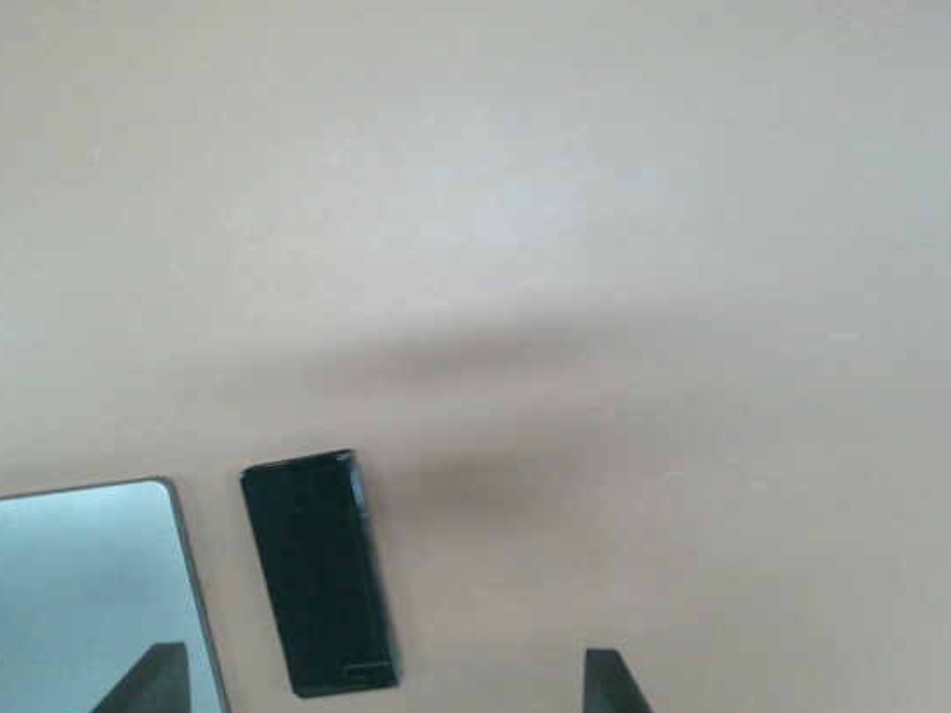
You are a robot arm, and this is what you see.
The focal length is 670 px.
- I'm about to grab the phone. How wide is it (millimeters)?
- About 72 mm
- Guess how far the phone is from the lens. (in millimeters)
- About 418 mm
